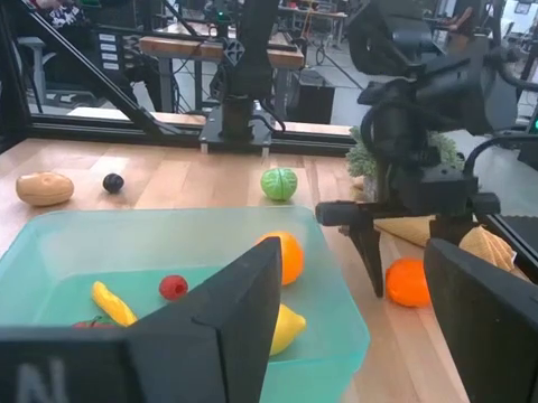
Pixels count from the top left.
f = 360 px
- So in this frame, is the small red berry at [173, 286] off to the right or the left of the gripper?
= left
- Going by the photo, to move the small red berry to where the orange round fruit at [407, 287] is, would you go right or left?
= right
